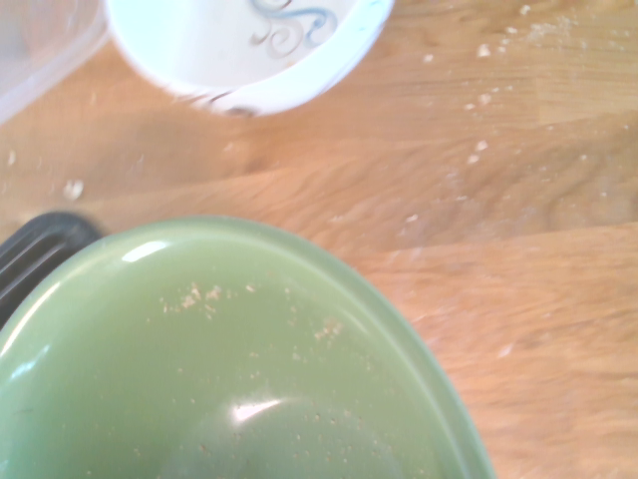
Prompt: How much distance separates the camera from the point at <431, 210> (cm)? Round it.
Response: About 28 centimetres from the camera.

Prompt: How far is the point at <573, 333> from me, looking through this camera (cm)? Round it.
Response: 25 centimetres or so.

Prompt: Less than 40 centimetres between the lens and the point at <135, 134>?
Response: Yep

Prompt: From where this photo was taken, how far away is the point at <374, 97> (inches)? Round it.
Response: Around 12 inches.

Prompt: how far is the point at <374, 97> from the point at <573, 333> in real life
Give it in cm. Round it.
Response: About 14 centimetres.

